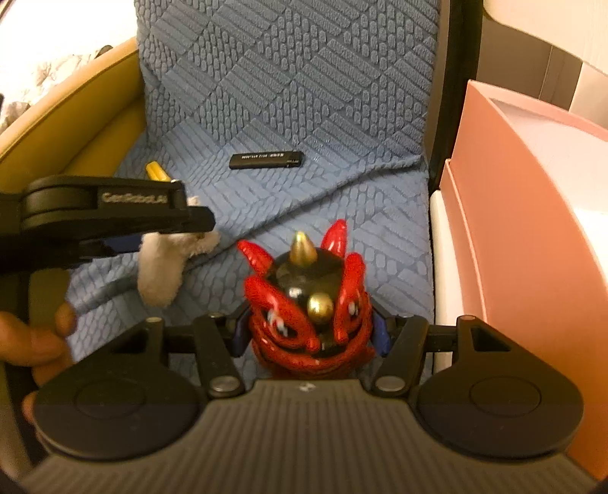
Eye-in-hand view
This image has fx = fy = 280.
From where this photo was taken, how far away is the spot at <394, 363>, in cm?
6.4 cm
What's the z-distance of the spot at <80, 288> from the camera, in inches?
7.9 in
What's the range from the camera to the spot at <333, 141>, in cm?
28.3 cm
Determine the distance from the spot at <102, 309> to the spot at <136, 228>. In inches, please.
5.1 in
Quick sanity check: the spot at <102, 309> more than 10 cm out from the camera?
Yes
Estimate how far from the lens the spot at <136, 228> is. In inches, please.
4.5 in
